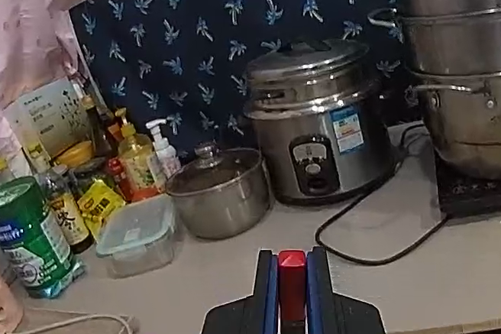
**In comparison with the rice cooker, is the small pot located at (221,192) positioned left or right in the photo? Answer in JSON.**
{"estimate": "left"}

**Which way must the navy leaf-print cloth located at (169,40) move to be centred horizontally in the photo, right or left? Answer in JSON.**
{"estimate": "right"}

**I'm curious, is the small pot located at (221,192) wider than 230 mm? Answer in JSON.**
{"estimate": false}

